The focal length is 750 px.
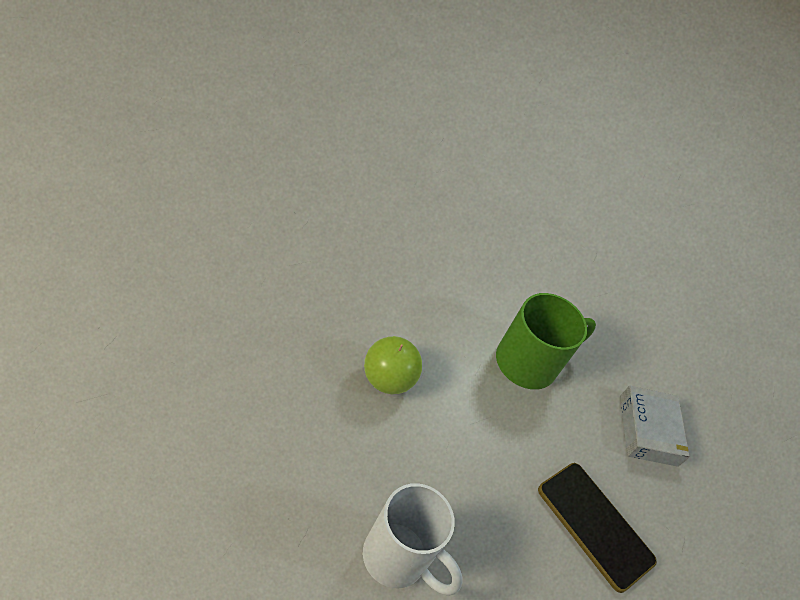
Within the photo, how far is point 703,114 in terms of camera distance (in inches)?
58.78

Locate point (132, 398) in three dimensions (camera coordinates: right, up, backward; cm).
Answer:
(-29.5, -10.9, -82.3)

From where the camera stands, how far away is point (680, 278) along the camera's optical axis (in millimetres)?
1169

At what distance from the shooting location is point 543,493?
86.5 cm

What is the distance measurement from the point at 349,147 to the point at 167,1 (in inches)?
17.42

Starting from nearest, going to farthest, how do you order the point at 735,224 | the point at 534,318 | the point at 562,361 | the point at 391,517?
the point at 391,517 → the point at 562,361 → the point at 534,318 → the point at 735,224

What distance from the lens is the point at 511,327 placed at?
3.093 feet

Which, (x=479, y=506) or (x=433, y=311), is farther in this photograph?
(x=433, y=311)

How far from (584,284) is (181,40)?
76.4 centimetres

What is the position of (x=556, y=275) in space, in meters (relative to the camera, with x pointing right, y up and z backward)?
(0.232, 0.036, -1.106)

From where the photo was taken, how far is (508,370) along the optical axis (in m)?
0.96

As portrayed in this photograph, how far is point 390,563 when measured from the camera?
0.72 meters

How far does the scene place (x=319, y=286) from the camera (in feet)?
3.23

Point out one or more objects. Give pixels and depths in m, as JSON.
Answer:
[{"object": "phone", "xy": [597, 527], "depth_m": 0.854}]

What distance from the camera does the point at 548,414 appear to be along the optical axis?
946mm

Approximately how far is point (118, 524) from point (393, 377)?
0.33 metres

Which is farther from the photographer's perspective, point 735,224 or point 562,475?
point 735,224

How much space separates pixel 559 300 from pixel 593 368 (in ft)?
0.41
